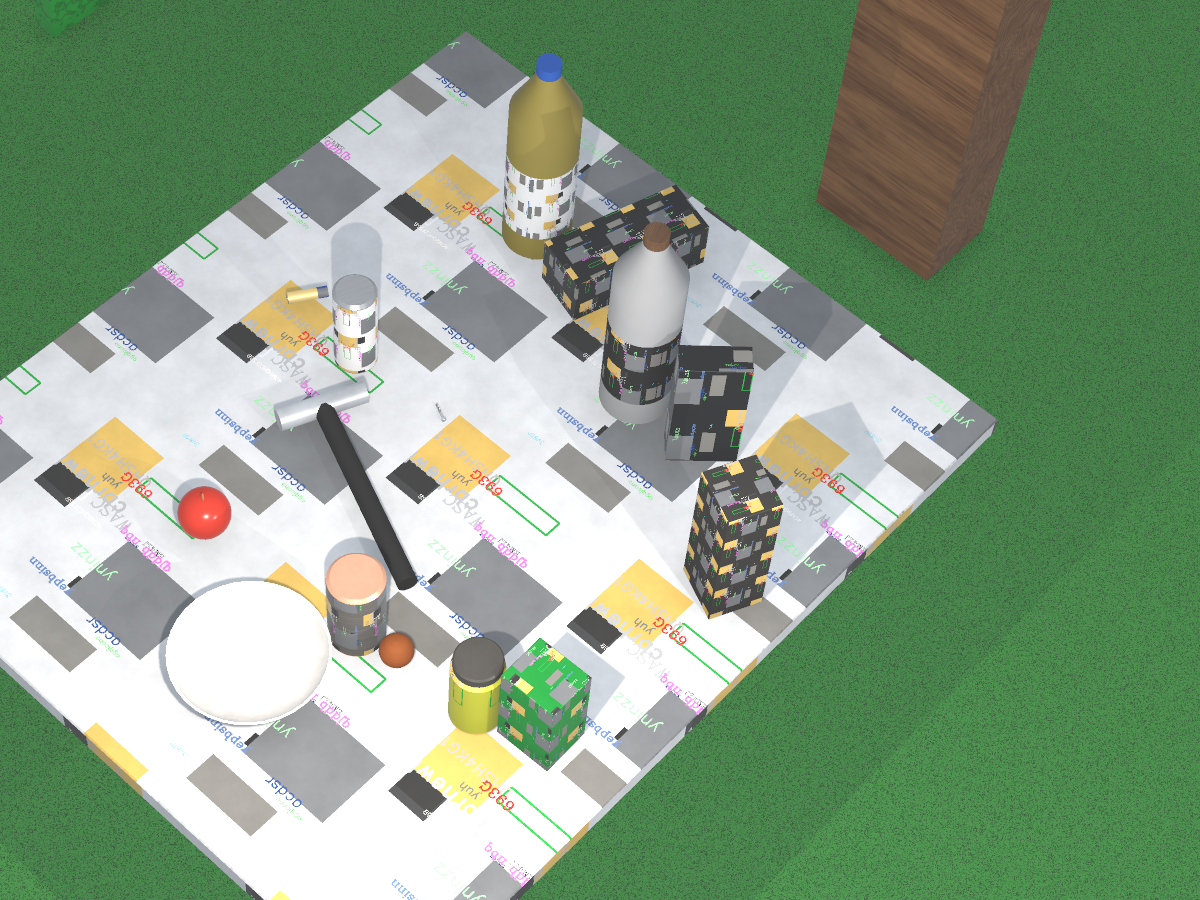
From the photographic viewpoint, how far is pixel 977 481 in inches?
165.53

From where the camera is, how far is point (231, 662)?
9.432 ft

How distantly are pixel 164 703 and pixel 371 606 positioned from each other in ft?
0.846

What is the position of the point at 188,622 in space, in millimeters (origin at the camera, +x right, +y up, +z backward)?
(-456, -191, -2867)

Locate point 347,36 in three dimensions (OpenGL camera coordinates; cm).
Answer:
(-45.4, 74.3, -465.1)

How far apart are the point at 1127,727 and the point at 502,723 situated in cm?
146.8

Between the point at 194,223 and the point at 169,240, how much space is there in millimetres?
55

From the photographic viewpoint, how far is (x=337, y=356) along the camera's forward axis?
309.3 cm

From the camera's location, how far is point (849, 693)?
13.021ft

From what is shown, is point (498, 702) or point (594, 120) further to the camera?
point (594, 120)

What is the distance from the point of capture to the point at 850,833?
3837mm

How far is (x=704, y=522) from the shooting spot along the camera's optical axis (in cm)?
285.8

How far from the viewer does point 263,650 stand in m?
2.886

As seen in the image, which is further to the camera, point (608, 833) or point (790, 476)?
point (608, 833)

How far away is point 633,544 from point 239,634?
0.465 metres

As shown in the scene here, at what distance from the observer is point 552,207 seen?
10.318ft

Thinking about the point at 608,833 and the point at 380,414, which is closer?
the point at 380,414
